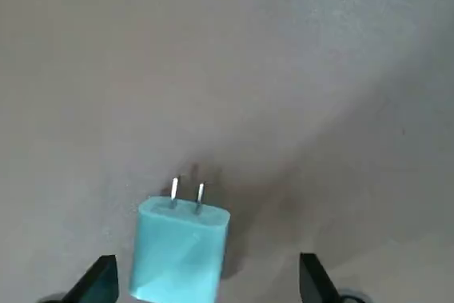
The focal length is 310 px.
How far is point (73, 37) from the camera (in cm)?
16.0
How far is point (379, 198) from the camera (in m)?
0.146
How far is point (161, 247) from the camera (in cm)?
13.9
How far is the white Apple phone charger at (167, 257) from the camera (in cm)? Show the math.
Physical size: about 4.2 cm
Opposite edges: (133, 252), (222, 266)
Apparent size = sqrt((222 - 133)^2 + (266 - 252)^2) = 90 px
Depth = focal length * physical size / apparent size = 310 * 4.2 / 90 = 14.5 cm
